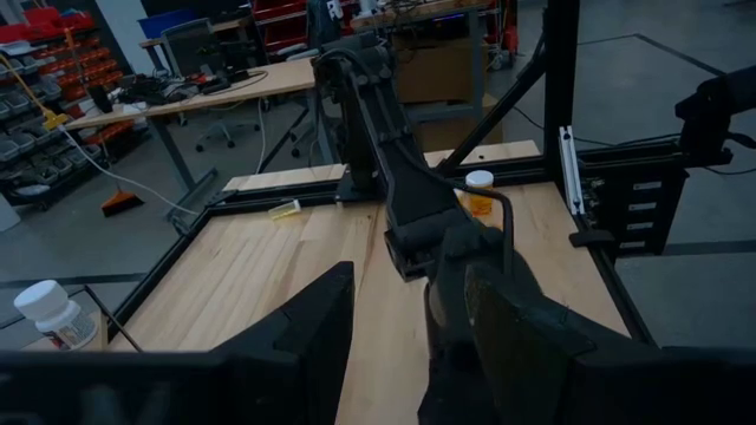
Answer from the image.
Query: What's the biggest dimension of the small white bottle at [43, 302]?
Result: 7.3 centimetres.
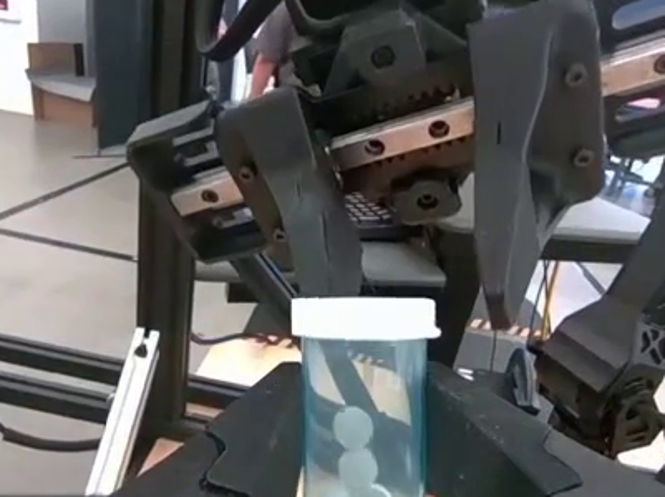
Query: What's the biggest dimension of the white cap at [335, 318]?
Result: 2.5 centimetres.
